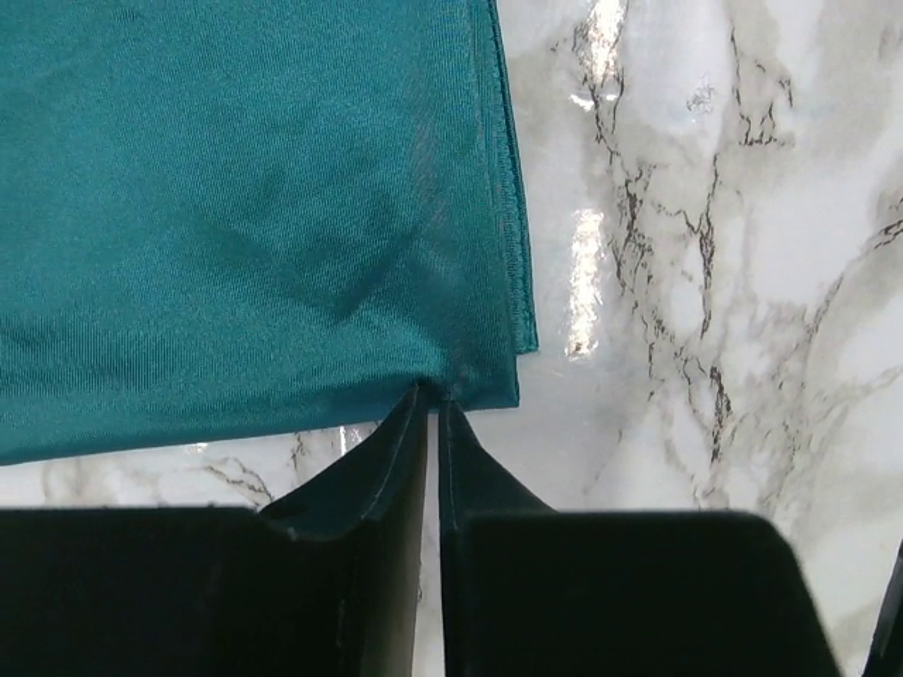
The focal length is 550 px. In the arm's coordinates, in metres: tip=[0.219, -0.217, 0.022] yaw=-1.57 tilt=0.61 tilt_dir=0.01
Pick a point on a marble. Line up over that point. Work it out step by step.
Marble: pixel (713, 141)
Where the gripper would land: (432, 407)
Offset right in the image ≈ 0.072 m
Offset up in the image ≈ 0.071 m
Image right, in the arm's axes = (cos(yaw), sin(yaw)) = (cos(-1.57), sin(-1.57)) = (0.001, -1.000)
Image up, in the arm's axes = (-sin(yaw), cos(yaw)) = (1.000, 0.001)
Move = offset right × image right + offset up × image up = 0.072 × (0.001, -1.000) + 0.071 × (1.000, 0.001) = (0.071, -0.072) m
Target = tip + move = (0.219, -0.217) + (0.071, -0.072) = (0.290, -0.289) m
Length of the move = √(0.071² + (-0.072)²) = 0.101 m
Lined up before the move (within 0.02 m)? 0.101 ≥ 0.02, so no
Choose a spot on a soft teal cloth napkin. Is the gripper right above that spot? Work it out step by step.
Soft teal cloth napkin: pixel (264, 229)
Where the gripper would land: (432, 407)
Offset right in the image ≈ -0.041 m
Offset up in the image ≈ 0.049 m
Image right, in the arm's axes = (cos(yaw), sin(yaw)) = (cos(-1.57), sin(-1.57)) = (0.001, -1.000)
Image up, in the arm's axes = (-sin(yaw), cos(yaw)) = (1.000, 0.001)
Move = offset right × image right + offset up × image up = -0.041 × (0.001, -1.000) + 0.049 × (1.000, 0.001) = (0.049, 0.041) m
Target = tip + move = (0.219, -0.217) + (0.049, 0.041) = (0.268, -0.176) m
Length of the move = √(0.049² + 0.041²) = 0.064 m
Lined up (within 0.02 m)? 0.064 ≥ 0.02, so no
